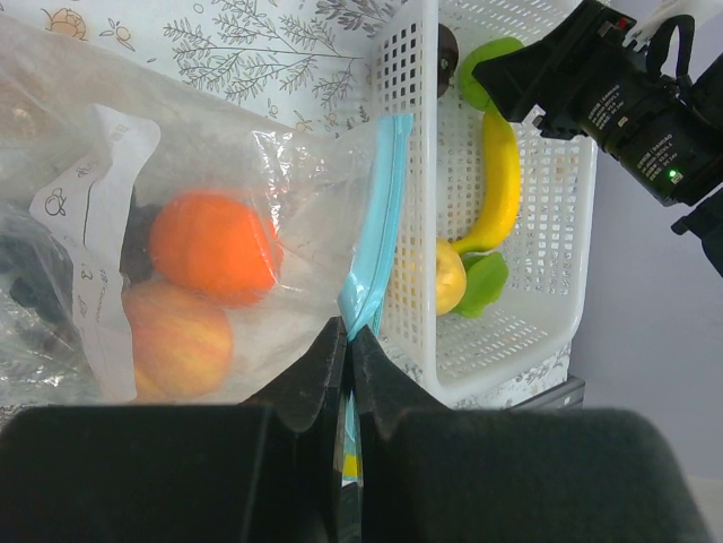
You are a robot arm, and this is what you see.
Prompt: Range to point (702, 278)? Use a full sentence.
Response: In this image, the depth of point (702, 278) is roughly 642 mm.

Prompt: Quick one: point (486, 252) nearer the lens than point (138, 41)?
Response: No.

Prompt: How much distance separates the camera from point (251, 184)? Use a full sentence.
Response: In camera coordinates, point (251, 184) has a depth of 327 mm.

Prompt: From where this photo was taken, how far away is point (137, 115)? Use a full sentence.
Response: Point (137, 115) has a depth from the camera of 281 mm.

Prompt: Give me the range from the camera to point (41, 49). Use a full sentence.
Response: The image puts point (41, 49) at a depth of 250 mm.

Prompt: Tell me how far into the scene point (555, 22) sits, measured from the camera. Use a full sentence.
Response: The image puts point (555, 22) at a depth of 424 mm.

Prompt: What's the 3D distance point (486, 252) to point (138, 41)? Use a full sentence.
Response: The vector from point (486, 252) to point (138, 41) has a length of 400 mm.

